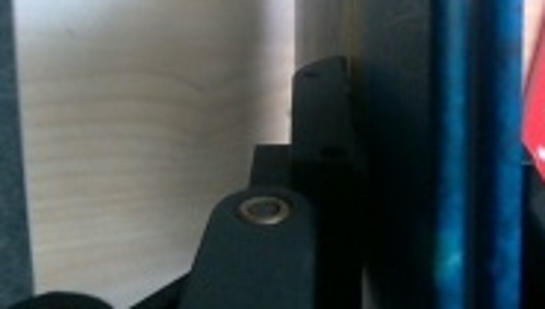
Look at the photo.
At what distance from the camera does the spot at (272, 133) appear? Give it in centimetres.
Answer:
36.2 cm, roughly.
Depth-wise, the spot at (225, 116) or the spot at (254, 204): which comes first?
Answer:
Should be the spot at (254, 204).
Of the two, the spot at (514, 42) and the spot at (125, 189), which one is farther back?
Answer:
It's the spot at (125, 189).
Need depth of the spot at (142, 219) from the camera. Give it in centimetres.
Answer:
It's roughly 33.9 cm from the lens.
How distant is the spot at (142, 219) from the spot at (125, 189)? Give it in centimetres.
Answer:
About 1.8 cm apart.
